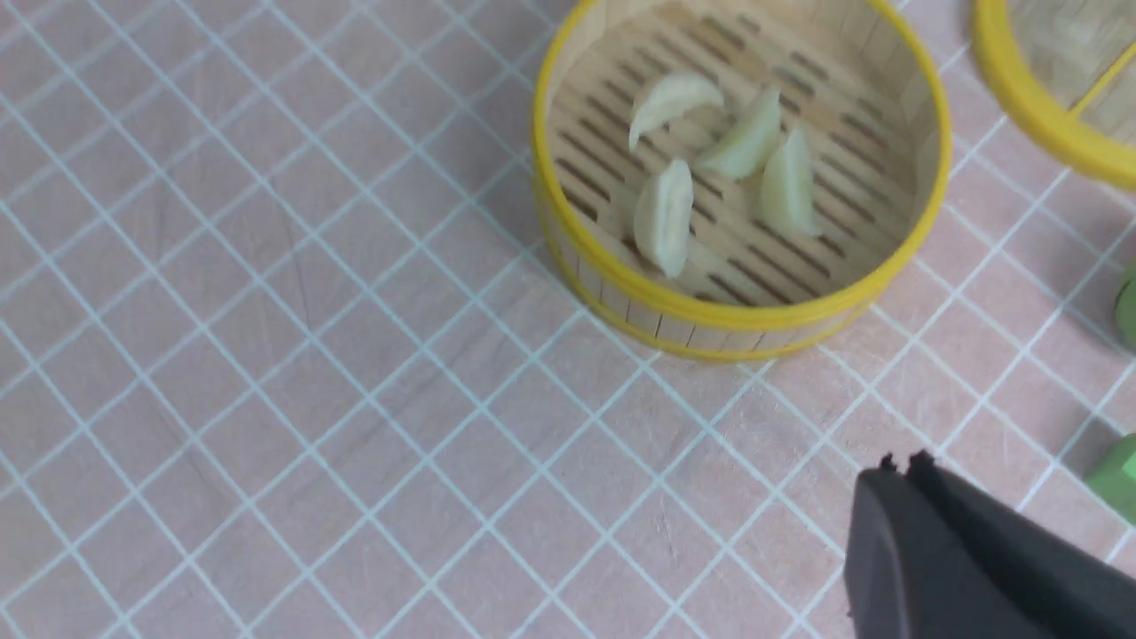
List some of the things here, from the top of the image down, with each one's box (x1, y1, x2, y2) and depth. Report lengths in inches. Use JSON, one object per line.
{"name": "yellow round steamer lid", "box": [973, 0, 1136, 190], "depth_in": 19.1}
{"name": "round bamboo steamer basket", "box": [532, 0, 951, 360], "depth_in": 18.5}
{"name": "white dumpling", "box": [628, 72, 725, 152], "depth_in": 17.7}
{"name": "white dumpling", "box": [633, 159, 694, 279], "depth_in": 16.5}

